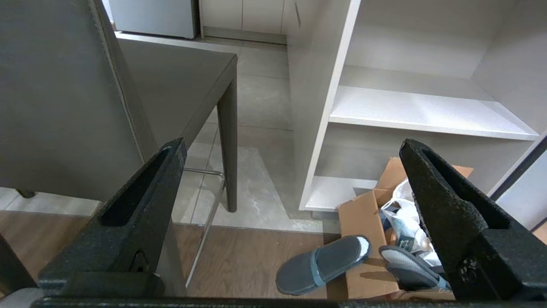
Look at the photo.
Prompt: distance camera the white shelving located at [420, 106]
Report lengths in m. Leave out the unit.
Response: 0.715

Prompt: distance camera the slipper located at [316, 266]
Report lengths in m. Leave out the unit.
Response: 0.702

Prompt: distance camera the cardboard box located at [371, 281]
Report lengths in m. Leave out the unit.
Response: 0.612

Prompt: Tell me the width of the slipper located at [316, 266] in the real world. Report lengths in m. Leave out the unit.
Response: 0.088

